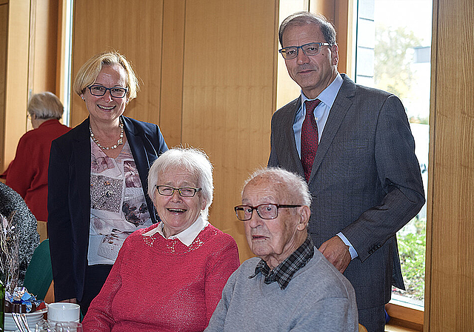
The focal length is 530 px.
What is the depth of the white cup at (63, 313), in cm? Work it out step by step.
Endpoints: (47, 311), (80, 312)
Actual size ≈ 9.5 cm
Apparent size = √((80 − 47)² + (312 − 311)²) = 33 px
Distance = focal length × actual size ÷ apparent size = 530 × 9.5 ÷ 33 = 152.6 cm
